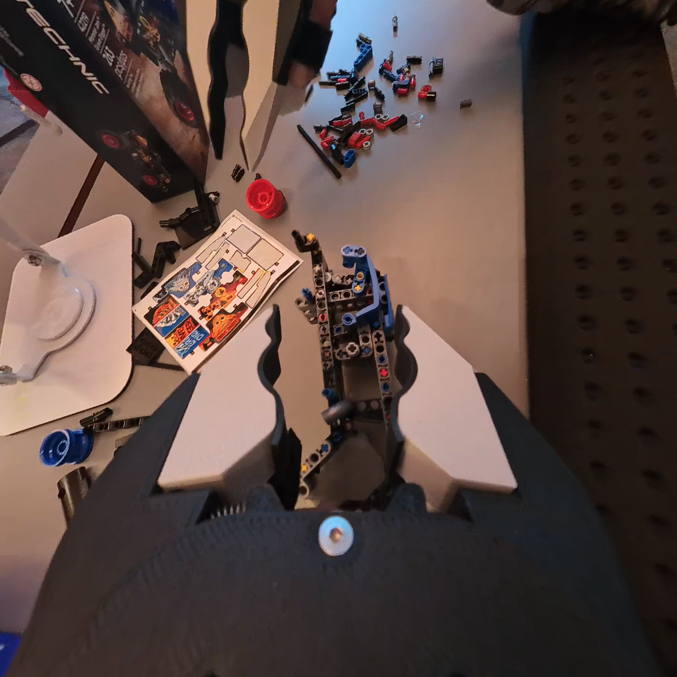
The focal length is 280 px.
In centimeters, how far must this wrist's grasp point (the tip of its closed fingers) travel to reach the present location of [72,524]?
12.1

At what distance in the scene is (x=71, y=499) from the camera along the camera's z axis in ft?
0.761

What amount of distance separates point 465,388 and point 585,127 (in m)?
0.270

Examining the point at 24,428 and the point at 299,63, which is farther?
the point at 24,428

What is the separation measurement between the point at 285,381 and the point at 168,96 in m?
0.308

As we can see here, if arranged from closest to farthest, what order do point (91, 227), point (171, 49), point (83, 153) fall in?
point (171, 49)
point (91, 227)
point (83, 153)

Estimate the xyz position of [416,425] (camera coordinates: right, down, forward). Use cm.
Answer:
(2.0, 2.2, 7.4)

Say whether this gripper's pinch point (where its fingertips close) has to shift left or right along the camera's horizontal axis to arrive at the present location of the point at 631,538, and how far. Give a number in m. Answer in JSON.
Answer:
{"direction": "right", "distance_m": 0.150}

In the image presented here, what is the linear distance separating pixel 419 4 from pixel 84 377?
1.819ft

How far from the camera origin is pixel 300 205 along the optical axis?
28.5 centimetres

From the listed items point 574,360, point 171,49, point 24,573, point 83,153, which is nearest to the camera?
point 574,360

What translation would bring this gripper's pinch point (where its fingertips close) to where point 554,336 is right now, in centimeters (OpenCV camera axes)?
(14.1, 1.4, 3.4)

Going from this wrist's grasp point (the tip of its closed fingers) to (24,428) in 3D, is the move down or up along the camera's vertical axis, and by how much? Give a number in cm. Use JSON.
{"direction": "down", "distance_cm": 10.2}

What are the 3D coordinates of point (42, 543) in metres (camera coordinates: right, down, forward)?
(-0.248, 0.171, 0.237)

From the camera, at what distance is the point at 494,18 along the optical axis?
30.1 centimetres

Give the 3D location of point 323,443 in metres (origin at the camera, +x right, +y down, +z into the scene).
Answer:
(-0.008, 0.059, 0.160)

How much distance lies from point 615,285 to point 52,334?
0.483m

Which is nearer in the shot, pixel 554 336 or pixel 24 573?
pixel 554 336

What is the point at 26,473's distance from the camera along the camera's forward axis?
0.858ft

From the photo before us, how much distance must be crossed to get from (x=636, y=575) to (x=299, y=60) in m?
0.355

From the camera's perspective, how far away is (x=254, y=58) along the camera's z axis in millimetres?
185

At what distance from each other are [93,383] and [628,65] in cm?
53.5

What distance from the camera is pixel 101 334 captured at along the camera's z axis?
28.8cm

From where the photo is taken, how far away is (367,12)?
0.351 meters

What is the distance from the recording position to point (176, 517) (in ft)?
0.181

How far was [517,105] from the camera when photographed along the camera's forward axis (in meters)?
0.263
